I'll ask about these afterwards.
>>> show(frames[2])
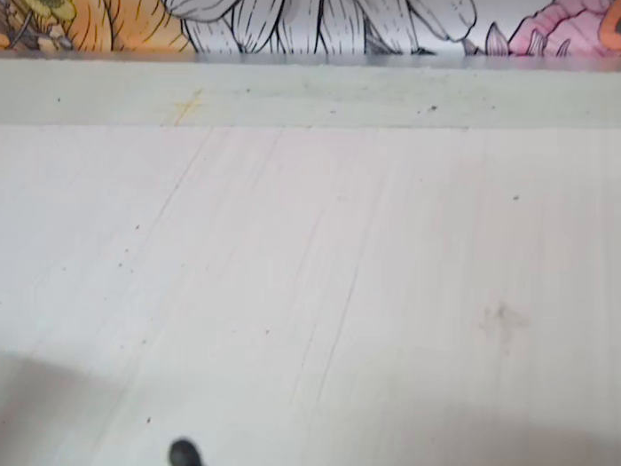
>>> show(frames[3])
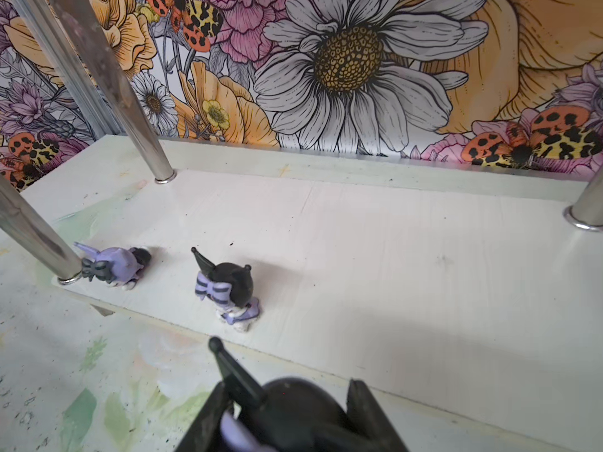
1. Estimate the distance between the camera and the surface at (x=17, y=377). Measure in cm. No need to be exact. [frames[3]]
28 centimetres.
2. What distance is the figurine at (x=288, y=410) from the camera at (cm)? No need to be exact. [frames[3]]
Close to 8 centimetres.
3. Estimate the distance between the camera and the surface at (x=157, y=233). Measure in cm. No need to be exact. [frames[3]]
Approximately 31 centimetres.
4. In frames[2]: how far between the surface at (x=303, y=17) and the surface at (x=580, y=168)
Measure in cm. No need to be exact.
Somewhere around 30 centimetres.
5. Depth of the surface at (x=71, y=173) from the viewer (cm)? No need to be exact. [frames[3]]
Depth: 58 centimetres.
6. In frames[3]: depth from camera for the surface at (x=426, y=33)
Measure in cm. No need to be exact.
The camera is 37 centimetres from the surface at (x=426, y=33).
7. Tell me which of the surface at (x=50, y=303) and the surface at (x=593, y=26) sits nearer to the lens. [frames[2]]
The surface at (x=50, y=303) is closer.
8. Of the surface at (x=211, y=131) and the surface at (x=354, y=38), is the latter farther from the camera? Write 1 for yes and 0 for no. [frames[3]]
0
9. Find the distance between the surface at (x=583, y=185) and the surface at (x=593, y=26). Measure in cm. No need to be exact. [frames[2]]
It's about 22 centimetres.
